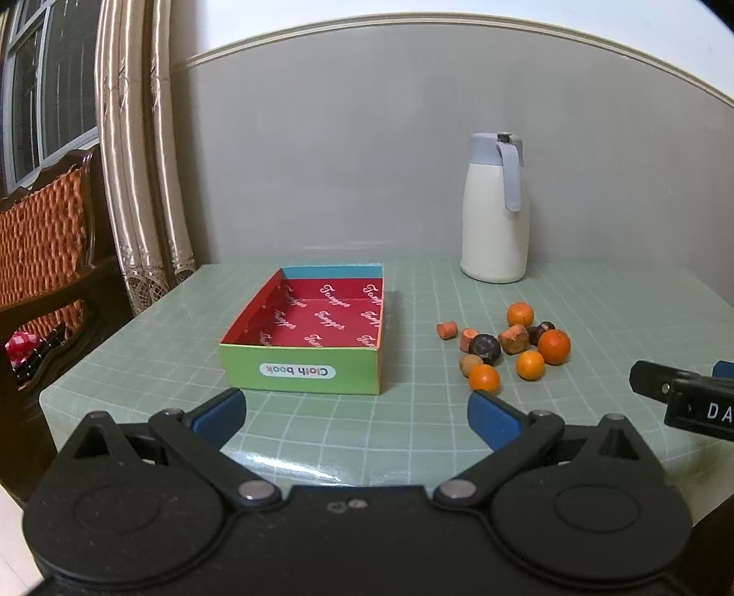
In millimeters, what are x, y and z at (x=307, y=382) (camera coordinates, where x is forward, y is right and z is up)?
(337, -54, -72)

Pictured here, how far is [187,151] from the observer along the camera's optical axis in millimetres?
709

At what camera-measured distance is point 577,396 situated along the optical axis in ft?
0.99

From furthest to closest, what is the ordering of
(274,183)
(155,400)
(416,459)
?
(274,183) > (155,400) > (416,459)

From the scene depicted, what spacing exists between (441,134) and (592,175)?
352 mm

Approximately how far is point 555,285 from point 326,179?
513mm

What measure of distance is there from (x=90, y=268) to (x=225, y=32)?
680mm

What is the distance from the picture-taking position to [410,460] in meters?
0.26

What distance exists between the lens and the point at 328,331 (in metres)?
0.46

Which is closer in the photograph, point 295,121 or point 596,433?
point 596,433

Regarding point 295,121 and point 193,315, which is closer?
point 193,315

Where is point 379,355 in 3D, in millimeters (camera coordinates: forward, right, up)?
(339, 19, -45)

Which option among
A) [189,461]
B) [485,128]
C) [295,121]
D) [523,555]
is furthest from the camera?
[295,121]

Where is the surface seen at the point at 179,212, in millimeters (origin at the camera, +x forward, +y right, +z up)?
(710, -431, 234)

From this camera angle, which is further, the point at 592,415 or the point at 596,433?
the point at 592,415

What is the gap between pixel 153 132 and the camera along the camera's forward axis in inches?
24.05

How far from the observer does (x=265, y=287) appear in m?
0.47

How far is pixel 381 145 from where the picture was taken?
2.128 ft

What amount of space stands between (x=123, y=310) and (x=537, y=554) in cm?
98.1

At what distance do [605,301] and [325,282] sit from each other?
48.9 cm

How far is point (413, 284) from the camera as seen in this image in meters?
0.60

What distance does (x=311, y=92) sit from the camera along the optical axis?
618 millimetres

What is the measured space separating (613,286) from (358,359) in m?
0.55
